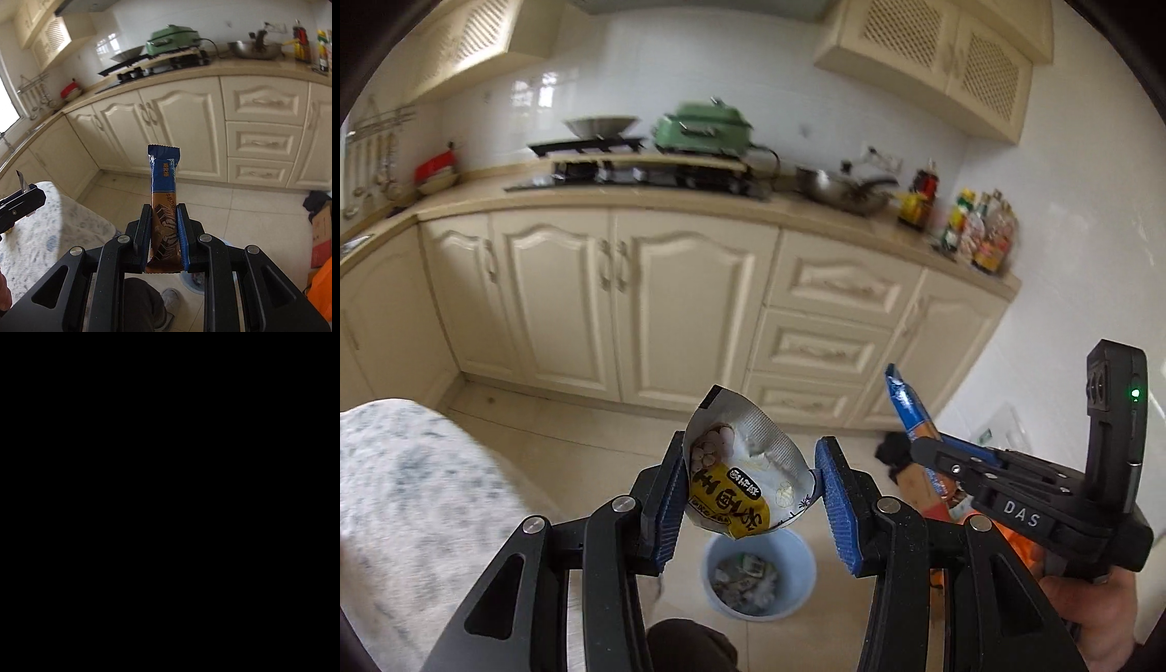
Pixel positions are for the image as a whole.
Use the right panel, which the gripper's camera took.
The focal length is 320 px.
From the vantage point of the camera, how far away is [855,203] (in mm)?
876

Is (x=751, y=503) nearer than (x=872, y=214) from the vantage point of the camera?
Yes

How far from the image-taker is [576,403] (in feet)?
3.488

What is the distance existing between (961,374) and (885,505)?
1288mm

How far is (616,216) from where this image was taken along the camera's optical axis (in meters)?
0.695

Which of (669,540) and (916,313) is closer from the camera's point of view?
(669,540)

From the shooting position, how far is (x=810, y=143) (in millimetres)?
1042

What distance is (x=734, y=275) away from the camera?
82.8 cm

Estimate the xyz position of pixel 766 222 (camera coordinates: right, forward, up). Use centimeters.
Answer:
(2.0, 74.1, 33.6)

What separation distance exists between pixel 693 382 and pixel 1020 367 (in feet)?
3.629

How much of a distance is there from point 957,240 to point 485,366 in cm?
176.4

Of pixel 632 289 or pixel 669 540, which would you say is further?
pixel 632 289

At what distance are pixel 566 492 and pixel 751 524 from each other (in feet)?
3.151

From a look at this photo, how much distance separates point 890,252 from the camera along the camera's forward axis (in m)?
0.798

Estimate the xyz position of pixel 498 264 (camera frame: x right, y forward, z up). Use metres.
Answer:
(-0.761, 0.713, 0.286)

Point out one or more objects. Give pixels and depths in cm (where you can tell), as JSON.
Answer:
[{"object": "yellow label", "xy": [742, 476], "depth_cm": 10.4}, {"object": "round marble-pattern table", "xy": [408, 517]}, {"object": "light blue trash bin", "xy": [759, 574], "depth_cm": 73.1}]

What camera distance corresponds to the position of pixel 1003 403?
2.945 ft

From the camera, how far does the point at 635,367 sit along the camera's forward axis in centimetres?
99.9
